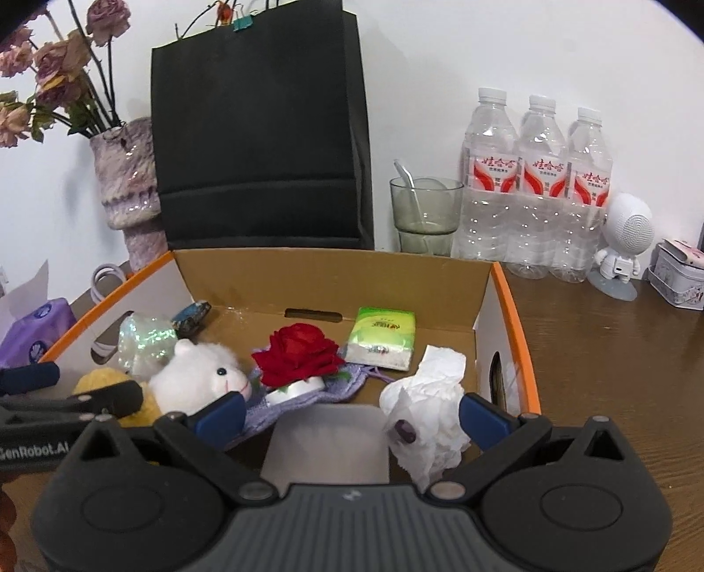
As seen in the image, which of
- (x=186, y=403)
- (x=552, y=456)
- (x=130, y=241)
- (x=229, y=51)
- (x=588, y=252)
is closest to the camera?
(x=552, y=456)

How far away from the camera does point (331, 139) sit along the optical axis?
0.900 ft

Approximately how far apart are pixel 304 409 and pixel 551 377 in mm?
205

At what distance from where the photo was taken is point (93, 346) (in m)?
0.225

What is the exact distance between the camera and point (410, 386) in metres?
0.181

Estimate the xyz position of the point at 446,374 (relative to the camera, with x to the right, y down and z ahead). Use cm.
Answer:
(6.0, 3.7, 20.4)

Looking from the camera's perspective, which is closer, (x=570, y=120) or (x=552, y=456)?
(x=552, y=456)

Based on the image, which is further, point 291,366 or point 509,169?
point 509,169

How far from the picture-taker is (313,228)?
0.335m

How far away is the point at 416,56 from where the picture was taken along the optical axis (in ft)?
0.980

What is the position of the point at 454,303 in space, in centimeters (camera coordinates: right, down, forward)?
(8.9, -1.2, 28.0)

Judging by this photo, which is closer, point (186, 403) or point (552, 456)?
point (552, 456)

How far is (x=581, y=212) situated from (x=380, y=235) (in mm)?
269

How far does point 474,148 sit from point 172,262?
0.357m

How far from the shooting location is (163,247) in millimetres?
425

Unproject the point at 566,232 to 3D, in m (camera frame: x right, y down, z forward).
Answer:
(0.264, -0.105, 0.336)

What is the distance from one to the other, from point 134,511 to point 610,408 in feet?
0.980

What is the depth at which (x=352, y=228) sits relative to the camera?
1.063ft

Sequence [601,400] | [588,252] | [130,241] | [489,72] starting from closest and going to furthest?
[601,400], [489,72], [588,252], [130,241]

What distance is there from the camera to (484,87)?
0.279m

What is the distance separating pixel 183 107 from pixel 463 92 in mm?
334

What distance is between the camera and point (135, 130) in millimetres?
311

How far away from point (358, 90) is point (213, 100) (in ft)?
0.526
